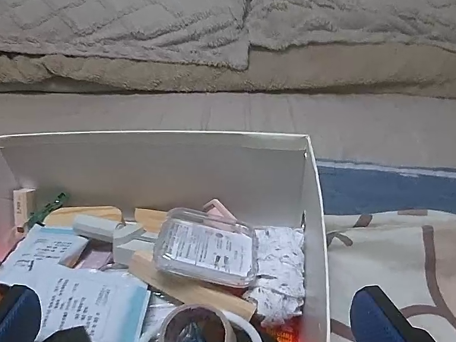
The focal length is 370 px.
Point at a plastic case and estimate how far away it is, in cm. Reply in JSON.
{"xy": [195, 245], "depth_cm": 25.5}
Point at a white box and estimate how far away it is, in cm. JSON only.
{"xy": [265, 178], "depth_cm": 30.8}
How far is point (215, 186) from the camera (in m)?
0.33
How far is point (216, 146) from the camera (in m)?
0.30
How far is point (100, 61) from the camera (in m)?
0.63
